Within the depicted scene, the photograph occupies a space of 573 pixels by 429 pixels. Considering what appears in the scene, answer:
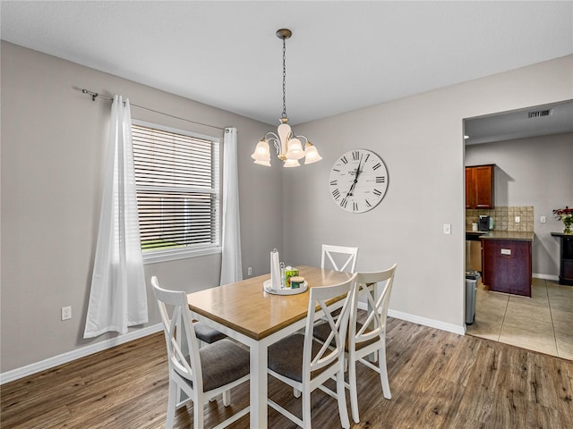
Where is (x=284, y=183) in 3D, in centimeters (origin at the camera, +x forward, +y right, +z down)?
(466, -4, -50)

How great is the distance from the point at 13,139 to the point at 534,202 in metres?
7.24

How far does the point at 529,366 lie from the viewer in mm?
2422

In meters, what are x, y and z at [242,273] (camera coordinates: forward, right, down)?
(3.94, -0.61, 0.80)

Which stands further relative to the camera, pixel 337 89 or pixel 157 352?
pixel 337 89

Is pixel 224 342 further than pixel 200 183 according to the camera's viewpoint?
No

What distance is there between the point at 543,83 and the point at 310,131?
104 inches

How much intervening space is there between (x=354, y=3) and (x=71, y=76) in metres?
2.46

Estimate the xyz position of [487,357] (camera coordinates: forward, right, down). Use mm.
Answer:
(2580, 1801, 1288)

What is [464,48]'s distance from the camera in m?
2.38

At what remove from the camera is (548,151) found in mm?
5066

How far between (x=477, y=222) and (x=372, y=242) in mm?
3429

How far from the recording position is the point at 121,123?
2.77 metres

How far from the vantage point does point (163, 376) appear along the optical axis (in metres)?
2.33

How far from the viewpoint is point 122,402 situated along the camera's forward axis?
202 centimetres

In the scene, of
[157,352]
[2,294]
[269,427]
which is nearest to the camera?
[269,427]

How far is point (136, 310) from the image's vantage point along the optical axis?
9.51 ft

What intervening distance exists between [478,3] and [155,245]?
3.44m

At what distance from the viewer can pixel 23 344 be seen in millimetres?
2328

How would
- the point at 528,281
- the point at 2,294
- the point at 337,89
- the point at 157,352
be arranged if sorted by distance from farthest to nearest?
1. the point at 528,281
2. the point at 337,89
3. the point at 157,352
4. the point at 2,294

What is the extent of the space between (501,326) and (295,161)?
3.01 m

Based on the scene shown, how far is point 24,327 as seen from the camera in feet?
7.65

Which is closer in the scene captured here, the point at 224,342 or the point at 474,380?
the point at 224,342
